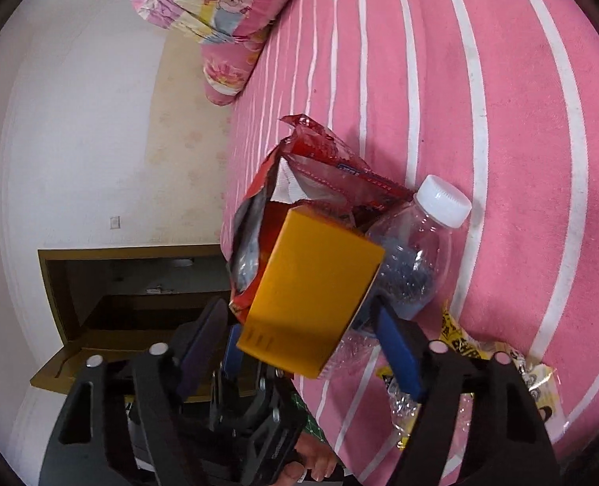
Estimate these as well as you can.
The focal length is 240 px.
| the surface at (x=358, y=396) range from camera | 22.7 cm |
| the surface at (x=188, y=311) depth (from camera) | 262.7 cm |
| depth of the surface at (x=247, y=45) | 52.3 cm |
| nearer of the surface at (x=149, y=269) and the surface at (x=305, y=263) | the surface at (x=305, y=263) |
